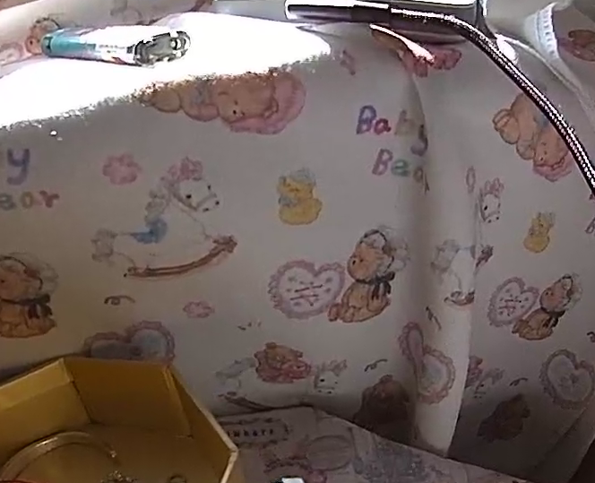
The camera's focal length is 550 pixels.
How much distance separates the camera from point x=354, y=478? 0.195m
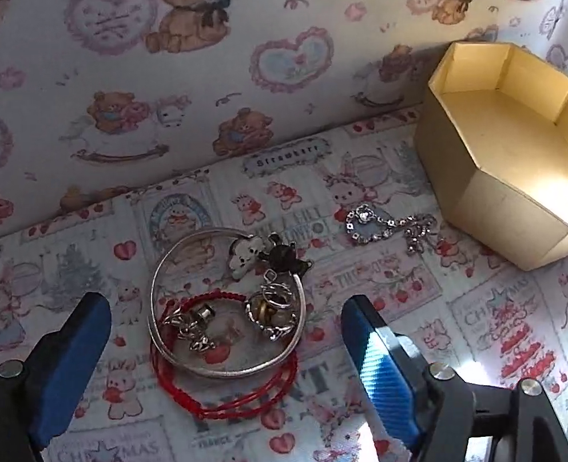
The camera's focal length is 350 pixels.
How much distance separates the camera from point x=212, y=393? 0.118m
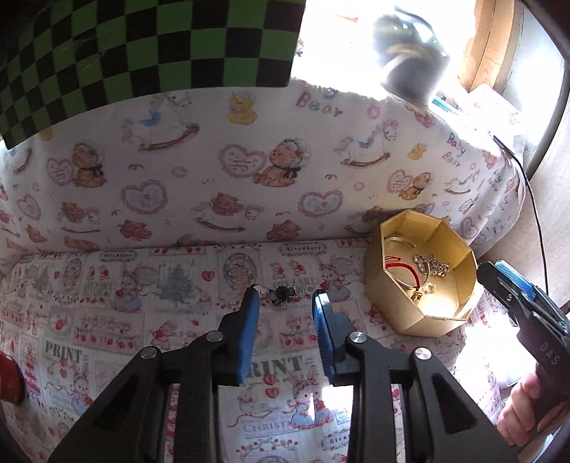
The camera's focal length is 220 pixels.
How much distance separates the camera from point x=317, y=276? 0.185m
